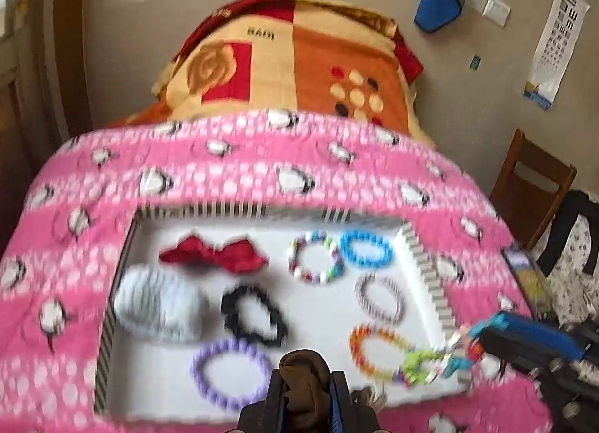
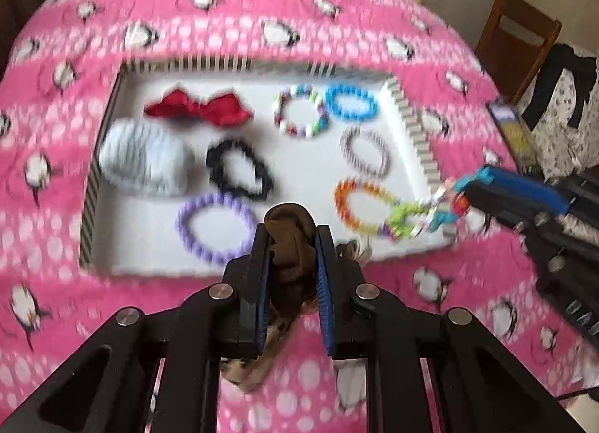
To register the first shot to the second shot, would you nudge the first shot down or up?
Up
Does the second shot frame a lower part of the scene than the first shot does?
Yes
